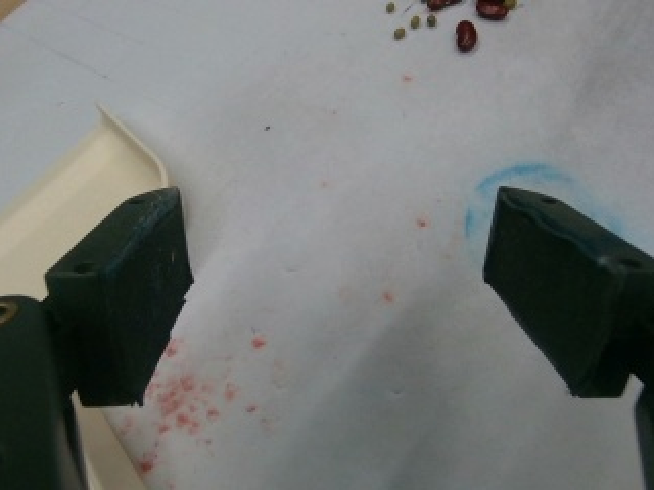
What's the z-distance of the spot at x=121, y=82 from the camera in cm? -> 24.4 centimetres
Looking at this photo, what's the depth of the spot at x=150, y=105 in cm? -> 22.7 centimetres
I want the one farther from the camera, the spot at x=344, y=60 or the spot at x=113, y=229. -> The spot at x=344, y=60
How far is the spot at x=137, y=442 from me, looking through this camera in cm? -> 14.2 centimetres
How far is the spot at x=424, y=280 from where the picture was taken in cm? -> 14.5 centimetres
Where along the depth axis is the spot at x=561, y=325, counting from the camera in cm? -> 8.4 centimetres
